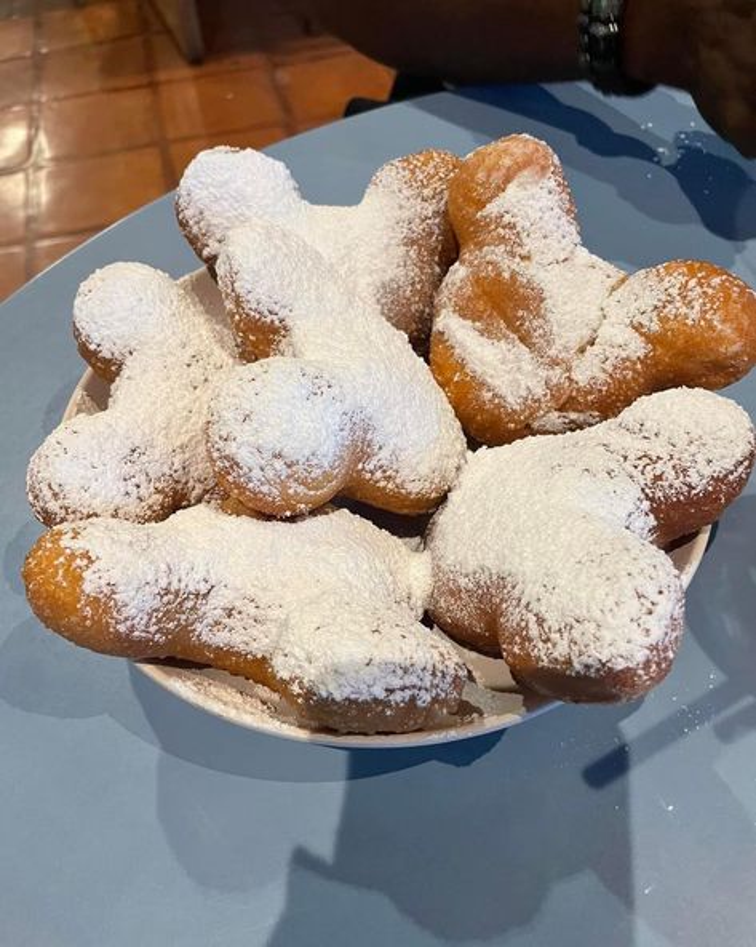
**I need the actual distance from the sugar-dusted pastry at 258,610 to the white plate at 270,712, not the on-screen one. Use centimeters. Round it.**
Around 3 cm.

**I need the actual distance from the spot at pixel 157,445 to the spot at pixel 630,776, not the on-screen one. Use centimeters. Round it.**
Around 20 cm.

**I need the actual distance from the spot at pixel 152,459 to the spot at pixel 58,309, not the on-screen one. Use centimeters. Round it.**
Around 22 cm.

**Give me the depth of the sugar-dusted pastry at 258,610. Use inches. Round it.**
Close to 19 in.

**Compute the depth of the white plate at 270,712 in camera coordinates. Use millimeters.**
466 mm or so.

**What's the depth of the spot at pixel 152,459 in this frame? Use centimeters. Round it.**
Depth: 51 cm.

